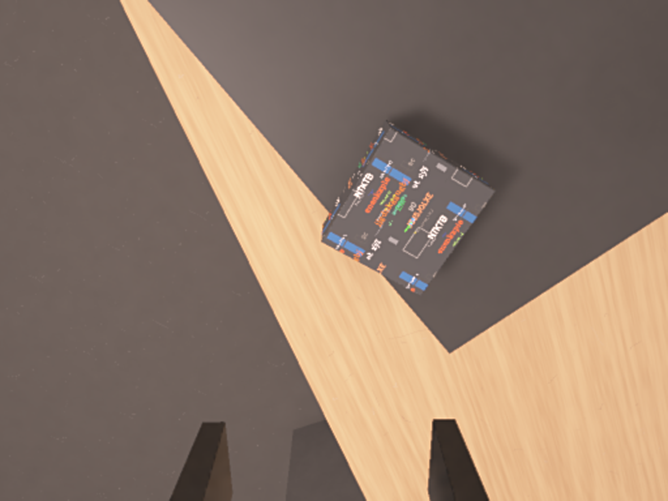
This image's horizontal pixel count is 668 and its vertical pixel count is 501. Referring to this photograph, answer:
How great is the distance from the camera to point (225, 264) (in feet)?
4.574

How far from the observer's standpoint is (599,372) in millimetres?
466

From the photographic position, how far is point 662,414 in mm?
483

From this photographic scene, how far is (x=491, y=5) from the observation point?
355 mm

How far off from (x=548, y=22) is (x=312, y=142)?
7.22 inches

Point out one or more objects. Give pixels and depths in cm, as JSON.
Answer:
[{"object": "box", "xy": [405, 209], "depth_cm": 36.7}]

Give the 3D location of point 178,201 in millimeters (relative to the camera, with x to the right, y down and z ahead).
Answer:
(-398, -125, 1330)

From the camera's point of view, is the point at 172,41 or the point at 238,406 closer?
the point at 172,41

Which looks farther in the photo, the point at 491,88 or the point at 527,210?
the point at 527,210

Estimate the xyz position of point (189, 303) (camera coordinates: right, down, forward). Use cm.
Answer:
(-39.8, 14.6, 143.8)

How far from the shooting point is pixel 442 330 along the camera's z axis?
0.449 metres

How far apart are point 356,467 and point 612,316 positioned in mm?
273

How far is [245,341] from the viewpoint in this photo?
148.3cm

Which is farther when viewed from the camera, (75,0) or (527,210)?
(75,0)

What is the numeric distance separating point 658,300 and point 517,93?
21.9 cm

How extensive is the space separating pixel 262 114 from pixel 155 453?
5.054 ft

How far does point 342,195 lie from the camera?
393 millimetres

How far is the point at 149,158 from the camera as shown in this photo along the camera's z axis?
1289mm
